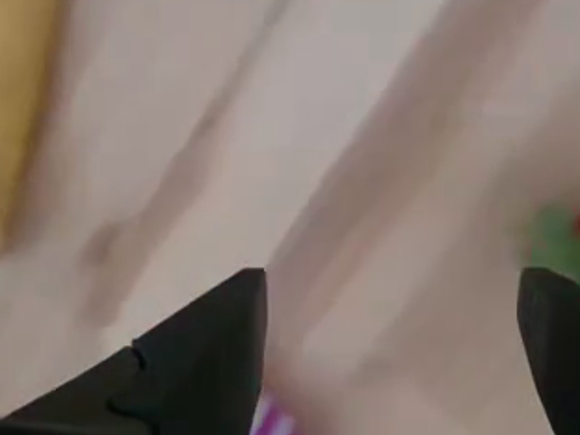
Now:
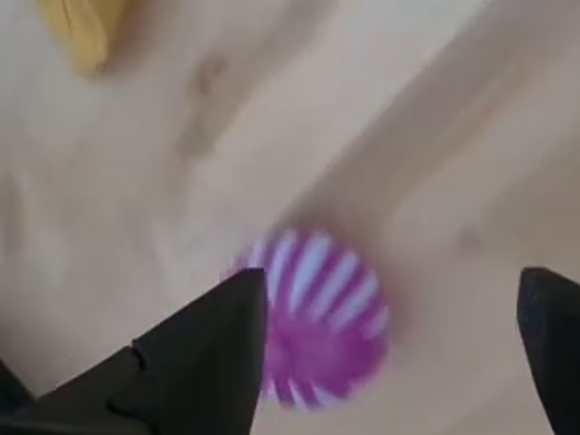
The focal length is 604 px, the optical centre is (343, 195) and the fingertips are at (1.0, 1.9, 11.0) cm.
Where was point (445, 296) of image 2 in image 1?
[360, 422]
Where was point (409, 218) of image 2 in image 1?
[314, 353]
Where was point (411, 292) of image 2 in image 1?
[329, 424]
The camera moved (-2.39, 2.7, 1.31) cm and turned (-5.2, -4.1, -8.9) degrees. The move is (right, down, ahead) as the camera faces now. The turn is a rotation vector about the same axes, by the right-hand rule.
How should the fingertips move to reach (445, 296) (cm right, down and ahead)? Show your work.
Match in image 1: (360, 422)
Lens distortion: small
Corrected for the turn = (360, 422) rotated by (5.2, 4.1, 8.9) degrees = (372, 365)
Shift in x = 372 − 445 = -73 px
Pixels from centre = 372 − 343 = 29 px
Depth = (focal length × move right − pixels from centre × move ahead) ÷ shift = (604 × (-2.39) − 29 × 1.31) ÷ (-73) = (-1443.56 − 37.99) ÷ (-73) = -1481.55 ÷ (-73) = 20.3 cm
Right of the camera = (x − centre x) × depth ÷ focal length = (445 − 343) × 20.3 ÷ 604 = 3.4 cm
Down from the camera = (y − centre y) × depth ÷ focal length = (296 − 195) × 20.3 ÷ 604 = 3.4 cm
Offset = (right, down, depth) − fingertips = (3.4, 3.4, 20.3) − (1.0, 1.9, 11.0) = (2.4, 1.5, 9.3) cm
If I closed now, would that point be between the fingertips? no
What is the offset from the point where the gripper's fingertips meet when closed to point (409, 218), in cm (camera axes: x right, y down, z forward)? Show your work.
Match in image 1: (314, 353)
Lens distortion: small
Corrected for the turn = (314, 353) rotated by (5.2, 4.1, 8.9) degrees = (338, 293)
Shift in y = 293 − 218 = 75 px
Pixels from centre = 293 − 195 = 98 px
Depth = (focal length × move down − pixels from centre × move ahead) ÷ shift = (604 × 2.7 − 98 × 1.31) ÷ 75 = (1630.8 − 128.38) ÷ 75 = 1502.42 ÷ 75 = 20.0 cm
Right of the camera = (x − centre x) × depth ÷ focal length = (409 − 343) × 20.0 ÷ 604 = 2.2 cm
Down from the camera = (y − centre y) × depth ÷ focal length = (218 − 195) × 20.0 ÷ 604 = 0.8 cm
Offset = (right, down, depth) − fingertips = (2.2, 0.8, 20.0) − (1.0, 1.9, 11.0) = (1.2, -1.1, 9.0) cm
If I closed now, would that point be between the fingertips? no
